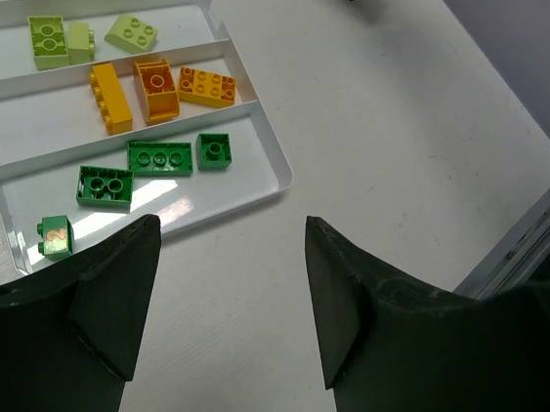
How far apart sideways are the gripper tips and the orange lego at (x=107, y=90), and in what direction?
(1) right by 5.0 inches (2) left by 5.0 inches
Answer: (2)
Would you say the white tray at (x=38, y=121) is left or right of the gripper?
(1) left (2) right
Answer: (1)
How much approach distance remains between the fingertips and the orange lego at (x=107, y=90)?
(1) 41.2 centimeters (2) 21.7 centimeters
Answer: (2)
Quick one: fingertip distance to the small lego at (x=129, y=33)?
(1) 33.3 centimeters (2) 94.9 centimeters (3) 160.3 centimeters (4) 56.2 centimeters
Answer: (1)
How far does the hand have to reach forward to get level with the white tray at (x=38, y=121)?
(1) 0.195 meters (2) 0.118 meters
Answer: (1)
